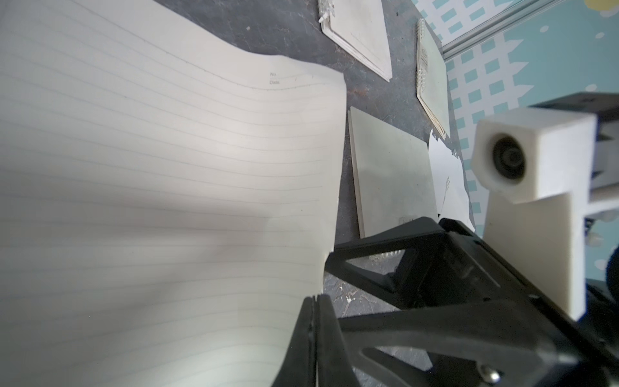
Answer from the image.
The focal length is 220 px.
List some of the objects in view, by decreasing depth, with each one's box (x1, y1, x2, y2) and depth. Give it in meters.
- torn white paper: [428, 132, 469, 219]; 0.452 m
- spiral notebook: [416, 19, 449, 139]; 0.449 m
- spiral notebook: [348, 107, 438, 238]; 0.280 m
- spiral notebook: [318, 0, 392, 82]; 0.268 m

